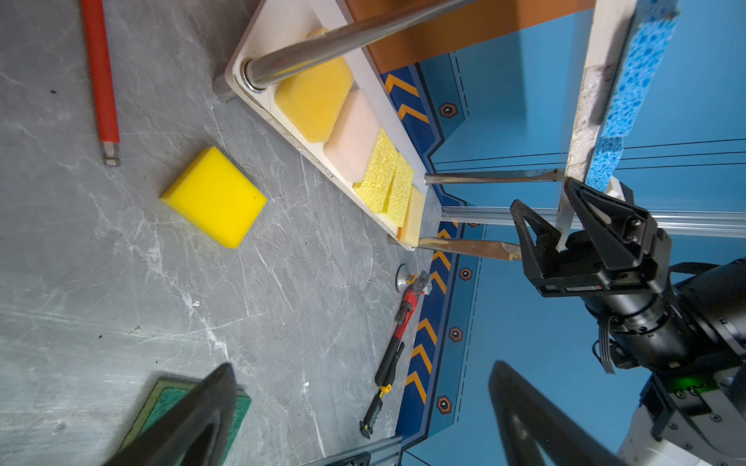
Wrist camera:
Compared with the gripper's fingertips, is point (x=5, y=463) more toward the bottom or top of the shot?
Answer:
bottom
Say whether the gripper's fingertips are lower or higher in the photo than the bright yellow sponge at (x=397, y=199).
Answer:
lower
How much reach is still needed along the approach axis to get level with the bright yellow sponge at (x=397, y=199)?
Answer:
41.7 cm
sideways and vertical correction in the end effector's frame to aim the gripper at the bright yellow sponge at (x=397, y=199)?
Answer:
right by 7.3 cm, down by 9.3 cm
